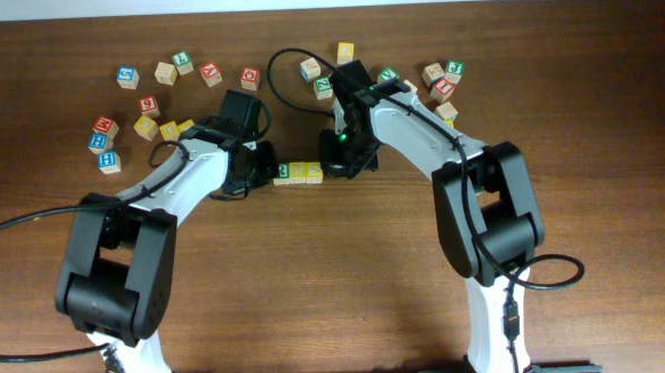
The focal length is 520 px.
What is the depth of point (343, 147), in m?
0.838
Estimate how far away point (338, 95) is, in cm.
81.7
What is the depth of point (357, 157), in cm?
83.8
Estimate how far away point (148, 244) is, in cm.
48.0
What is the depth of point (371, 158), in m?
0.882
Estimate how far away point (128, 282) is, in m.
0.481
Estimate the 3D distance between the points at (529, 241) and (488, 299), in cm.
8.2
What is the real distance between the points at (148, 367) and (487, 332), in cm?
39.9
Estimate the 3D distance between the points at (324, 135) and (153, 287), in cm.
45.6
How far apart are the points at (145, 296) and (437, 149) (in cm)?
33.8
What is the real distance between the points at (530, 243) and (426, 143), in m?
0.151
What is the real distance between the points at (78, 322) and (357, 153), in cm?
47.7
